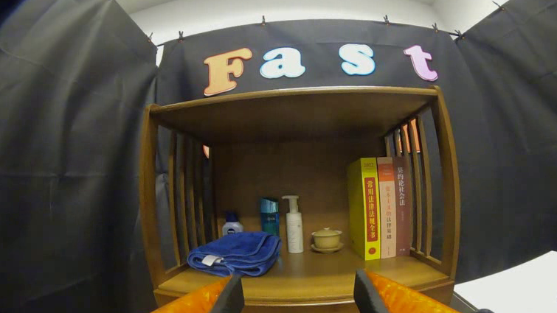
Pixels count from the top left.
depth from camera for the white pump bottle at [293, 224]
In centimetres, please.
67.1 centimetres.

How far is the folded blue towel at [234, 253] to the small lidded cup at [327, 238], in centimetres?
26.7 centimetres.

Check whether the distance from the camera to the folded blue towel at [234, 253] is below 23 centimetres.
No.

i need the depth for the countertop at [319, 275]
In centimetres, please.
44.8 centimetres.

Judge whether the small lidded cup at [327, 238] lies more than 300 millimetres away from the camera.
Yes.

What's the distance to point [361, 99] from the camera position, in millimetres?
459 millimetres.

